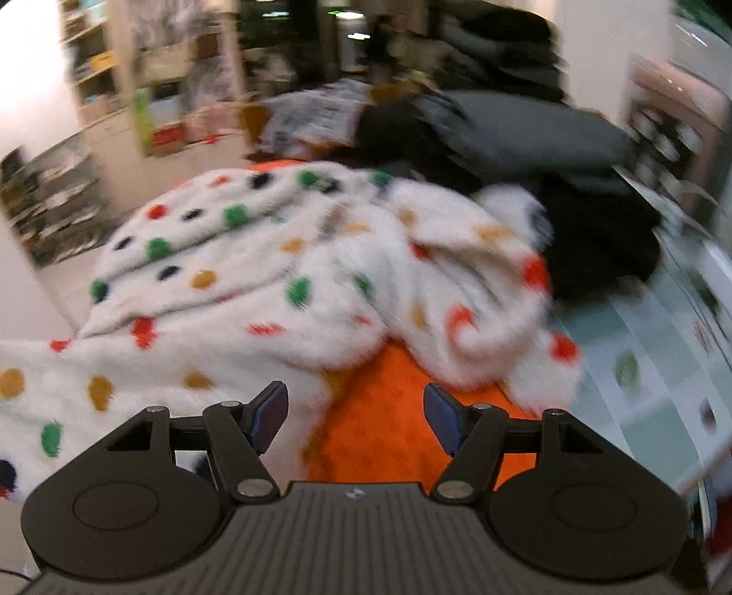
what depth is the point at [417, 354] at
approx. 28.8cm

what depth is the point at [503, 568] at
approx. 3.6cm

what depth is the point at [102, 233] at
approx. 218.3cm

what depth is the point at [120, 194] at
approx. 214.2cm

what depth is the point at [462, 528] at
approx. 4.5cm

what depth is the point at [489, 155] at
approx. 27.9cm

